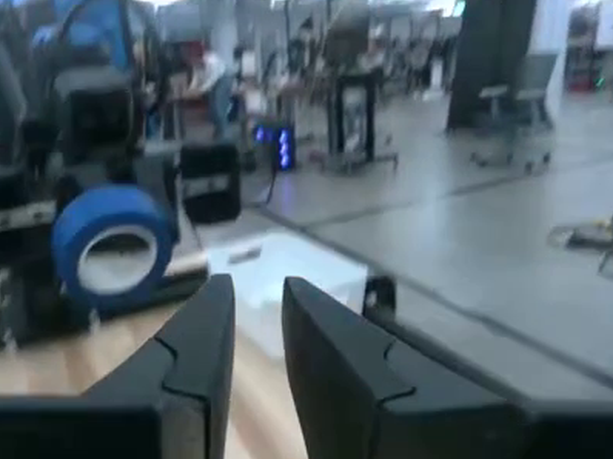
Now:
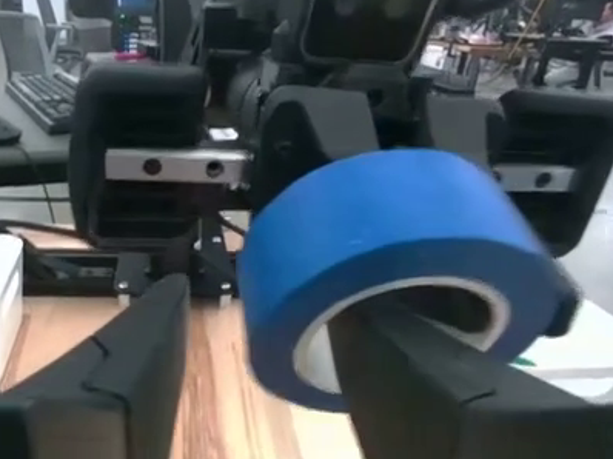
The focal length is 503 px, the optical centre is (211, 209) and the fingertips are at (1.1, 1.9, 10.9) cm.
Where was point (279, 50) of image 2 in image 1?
[61, 147]
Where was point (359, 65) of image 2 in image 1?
[102, 148]
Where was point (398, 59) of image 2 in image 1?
[123, 141]
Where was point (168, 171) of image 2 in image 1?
[14, 223]
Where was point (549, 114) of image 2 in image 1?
[198, 154]
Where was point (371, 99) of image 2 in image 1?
[108, 165]
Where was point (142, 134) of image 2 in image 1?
out of view
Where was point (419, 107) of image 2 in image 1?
[132, 164]
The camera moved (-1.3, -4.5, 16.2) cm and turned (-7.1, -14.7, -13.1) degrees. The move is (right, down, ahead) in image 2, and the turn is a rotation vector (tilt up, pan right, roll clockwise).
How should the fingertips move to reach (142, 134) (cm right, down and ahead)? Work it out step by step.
In image 1: out of view, so can't triangulate
Depth ≈ 16.2 cm
Right of the camera = (x - centre x) * depth / focal length = (142 - 211) * 16.2 / 503 = -2.2 cm
Down from the camera = (y - centre y) * depth / focal length = (134 - 209) * 16.2 / 503 = -2.4 cm
From the fingertips = (right, down, depth) - fingertips = (-2.2, -2.4, 16.2) - (1.1, 1.9, 10.9) = (-3.3, -4.3, 5.3) cm
Between the fingers? no
